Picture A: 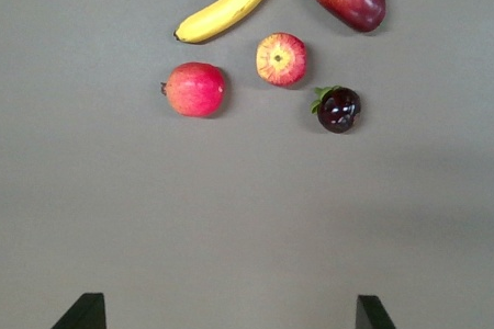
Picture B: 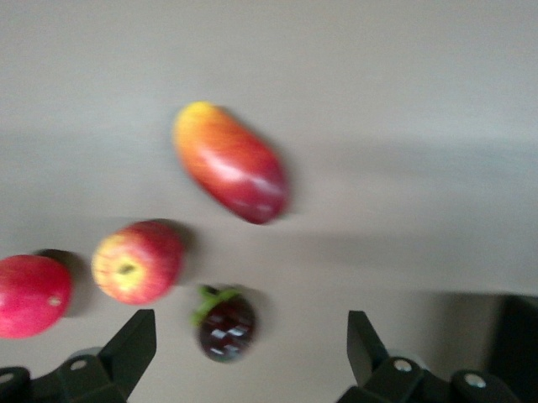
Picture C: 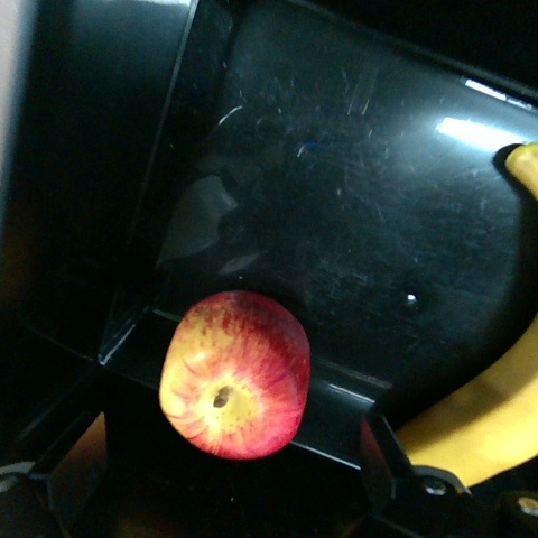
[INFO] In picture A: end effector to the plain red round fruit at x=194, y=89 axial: 405 millimeters.
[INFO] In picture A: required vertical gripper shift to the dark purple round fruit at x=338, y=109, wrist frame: 89 millimeters up.
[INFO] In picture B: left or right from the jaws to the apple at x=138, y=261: Left.
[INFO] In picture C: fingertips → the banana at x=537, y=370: 140 millimeters.
